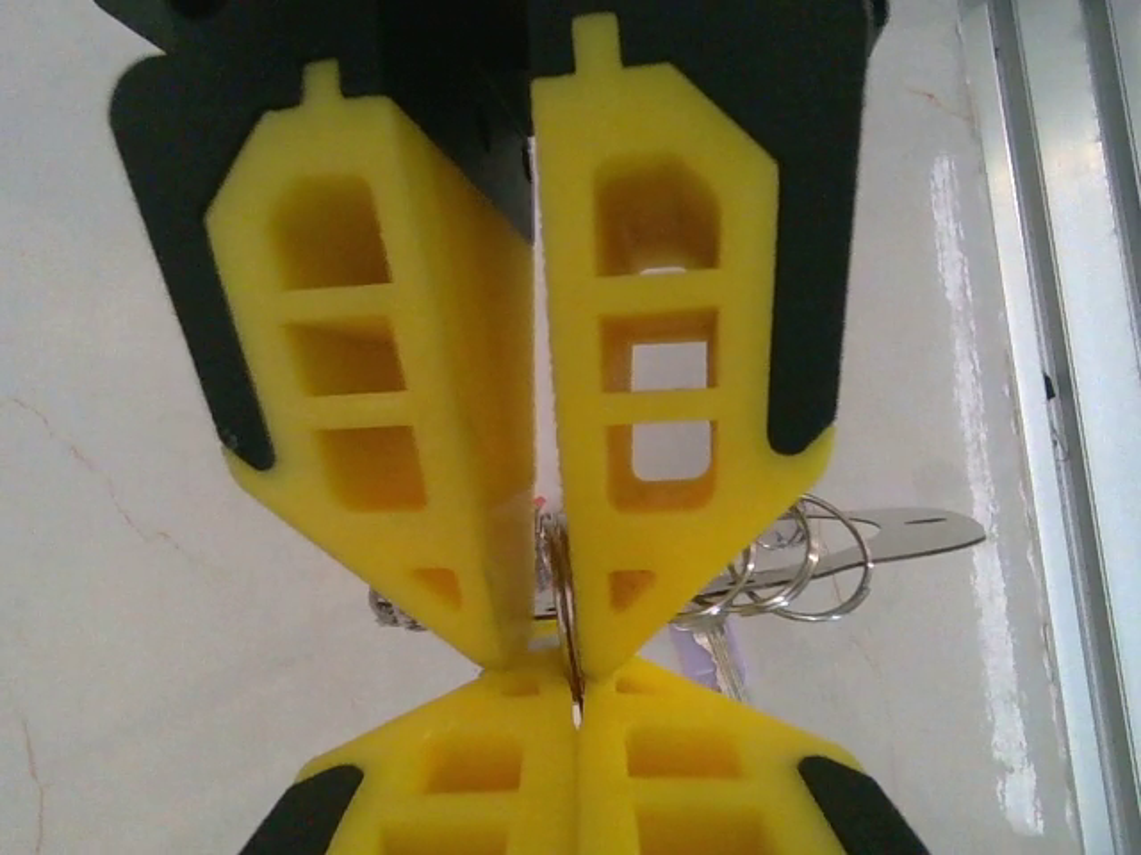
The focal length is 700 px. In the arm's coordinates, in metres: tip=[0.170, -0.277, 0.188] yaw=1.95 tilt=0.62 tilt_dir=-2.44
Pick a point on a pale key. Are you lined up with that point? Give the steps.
Pale key: at (722, 663)
Going straight down, the gripper lands at: (686, 581)
Error right in the picture ≈ 0.012 m
Error up in the picture ≈ -0.029 m
Picture right, in the arm's axes = (cos(yaw), sin(yaw)) = (cos(1.95), sin(1.95)) = (-0.370, 0.929)
Picture up, in the arm's axes = (-sin(yaw), cos(yaw)) = (-0.929, -0.370)
Move = error right × picture right + error up × picture up = 0.012 × (-0.370, 0.929) + (-0.029) × (-0.929, -0.370) = (0.023, 0.022) m
New position = tip + move = (0.170, -0.277) + (0.023, 0.022) = (0.193, -0.255) m
Distance to move = √(0.023² + 0.022²) = 0.032 m
Lined up (within 0.02 m)? 0.032 ≥ 0.02, so no
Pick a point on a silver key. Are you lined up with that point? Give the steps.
Silver key: at (927, 528)
Going straight down, the gripper lands at: (686, 581)
Error right in the picture ≈ 0.085 m
Error up in the picture ≈ 0.019 m
Picture right, in the arm's axes = (cos(yaw), sin(yaw)) = (cos(1.95), sin(1.95)) = (-0.370, 0.929)
Picture up, in the arm's axes = (-sin(yaw), cos(yaw)) = (-0.929, -0.370)
Move = error right × picture right + error up × picture up = 0.085 × (-0.370, 0.929) + 0.019 × (-0.929, -0.370) = (-0.049, 0.072) m
New position = tip + move = (0.170, -0.277) + (-0.049, 0.072) = (0.121, -0.205) m
Distance to move = √((-0.049)² + 0.072²) = 0.087 m
Lined up (within 0.02 m)? 0.087 ≥ 0.02, so no
